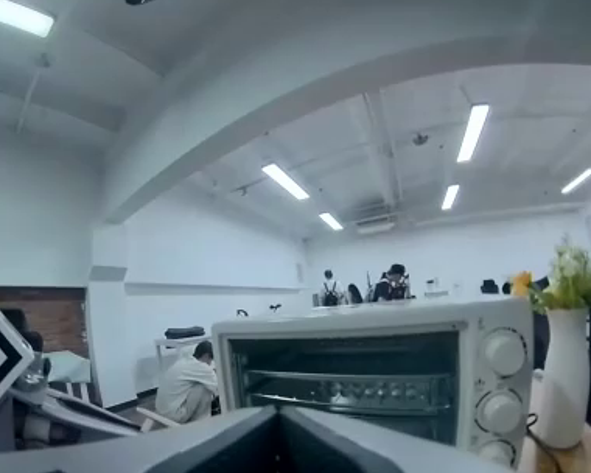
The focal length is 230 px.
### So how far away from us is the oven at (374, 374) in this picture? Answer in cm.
25.3 cm

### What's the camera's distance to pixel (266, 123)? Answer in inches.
58.8 in

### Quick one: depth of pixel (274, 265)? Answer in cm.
521.2 cm

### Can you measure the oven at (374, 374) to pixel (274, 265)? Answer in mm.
5014 mm

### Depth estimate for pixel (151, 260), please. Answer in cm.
279.7 cm

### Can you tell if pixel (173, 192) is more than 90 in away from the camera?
yes

